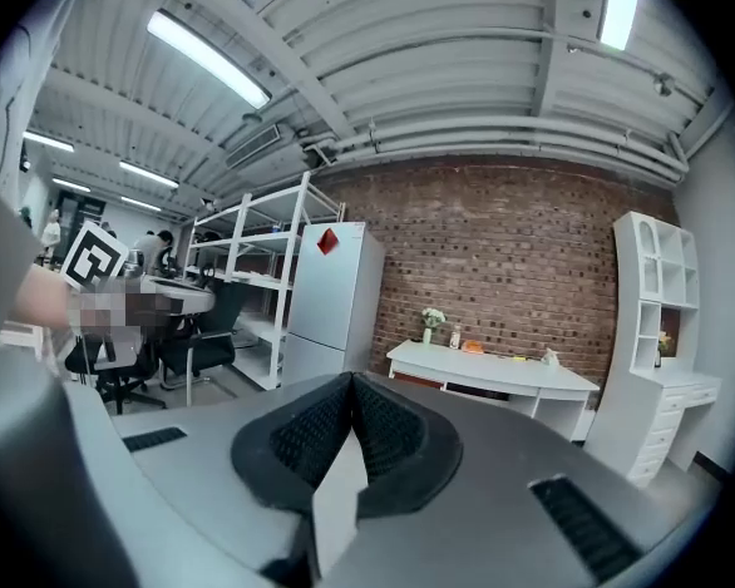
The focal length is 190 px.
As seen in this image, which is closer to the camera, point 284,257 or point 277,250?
point 277,250

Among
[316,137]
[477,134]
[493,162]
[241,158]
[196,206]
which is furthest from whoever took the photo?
[196,206]

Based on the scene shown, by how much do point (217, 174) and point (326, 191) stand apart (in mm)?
2491

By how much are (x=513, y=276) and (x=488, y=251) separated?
0.282m

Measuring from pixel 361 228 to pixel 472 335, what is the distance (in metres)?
1.172

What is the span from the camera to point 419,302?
1.600 meters

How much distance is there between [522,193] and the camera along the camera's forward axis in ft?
4.170

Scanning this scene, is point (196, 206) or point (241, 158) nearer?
point (241, 158)

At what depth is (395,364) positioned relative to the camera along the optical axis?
107.1 centimetres

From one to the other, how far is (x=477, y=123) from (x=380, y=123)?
3.390ft

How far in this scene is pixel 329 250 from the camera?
125.7 cm

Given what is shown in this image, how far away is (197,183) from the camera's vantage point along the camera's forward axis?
2.786 metres

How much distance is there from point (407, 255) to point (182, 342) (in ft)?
6.803

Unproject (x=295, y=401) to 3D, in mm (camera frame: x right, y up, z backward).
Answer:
(-31, -48, -75)

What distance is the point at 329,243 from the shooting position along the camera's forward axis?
4.134ft

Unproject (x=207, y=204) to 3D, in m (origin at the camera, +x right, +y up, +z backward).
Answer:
(-2.669, 1.478, -2.370)

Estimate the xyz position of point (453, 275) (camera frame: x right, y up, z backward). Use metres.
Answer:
(0.711, 0.150, -1.501)

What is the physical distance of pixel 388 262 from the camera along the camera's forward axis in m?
1.737

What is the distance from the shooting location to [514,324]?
4.204ft

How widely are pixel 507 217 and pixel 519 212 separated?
0.126m

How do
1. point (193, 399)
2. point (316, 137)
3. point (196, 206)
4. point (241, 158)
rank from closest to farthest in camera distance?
point (193, 399)
point (316, 137)
point (241, 158)
point (196, 206)

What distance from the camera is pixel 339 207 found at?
72.67 inches
